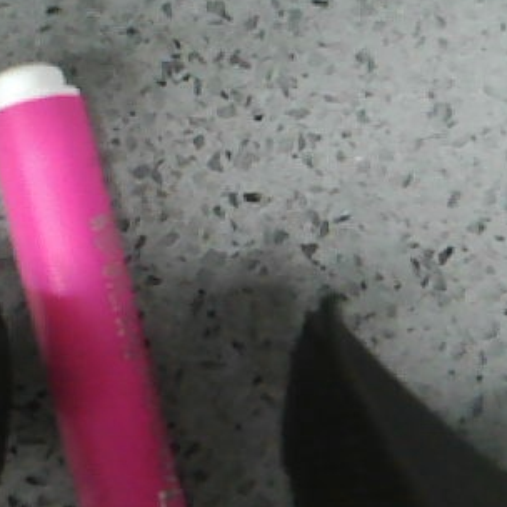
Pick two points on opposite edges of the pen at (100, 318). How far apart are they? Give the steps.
Real size ~ 1.5 cm
Edges: (37, 335), (136, 310)
Size in pixels = sqrt((136 - 37)**2 + (335 - 310)**2) = 102 px
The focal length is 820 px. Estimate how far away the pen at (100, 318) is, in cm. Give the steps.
Depth = focal length * real size / size in pixels = 820 * 1.5 / 102 = 12.1 cm
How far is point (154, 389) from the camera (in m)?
0.12
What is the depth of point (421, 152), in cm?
13.9
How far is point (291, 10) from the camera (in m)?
0.14
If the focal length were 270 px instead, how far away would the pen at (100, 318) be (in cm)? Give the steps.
Depth = focal length * real size / size in pixels = 270 * 1.5 / 102 = 4.0 cm
